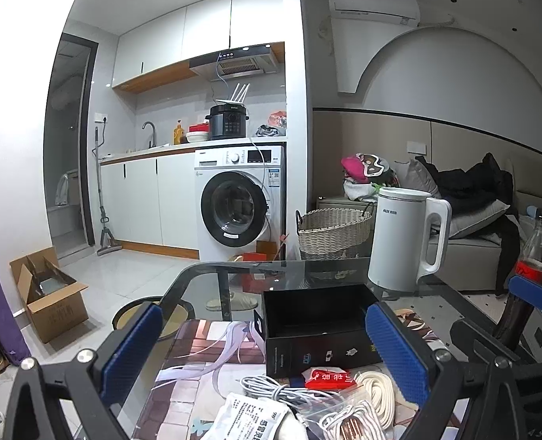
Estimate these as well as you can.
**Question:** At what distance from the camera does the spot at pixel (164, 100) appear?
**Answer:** 84.7 inches

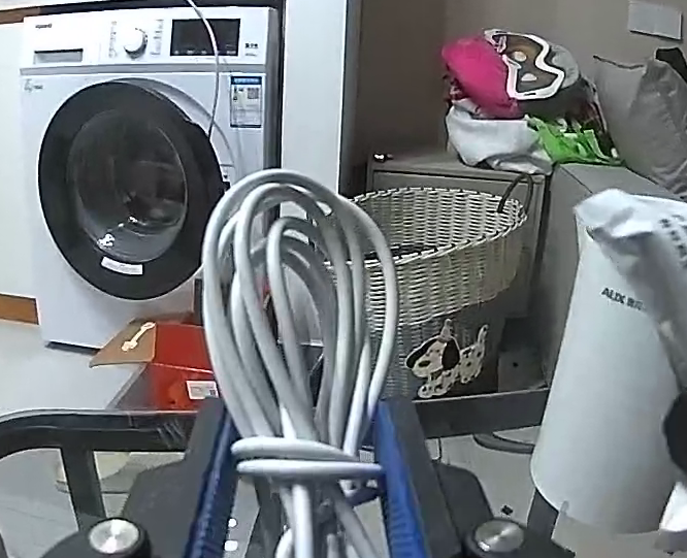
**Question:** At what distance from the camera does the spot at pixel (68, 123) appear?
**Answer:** 50.1 inches

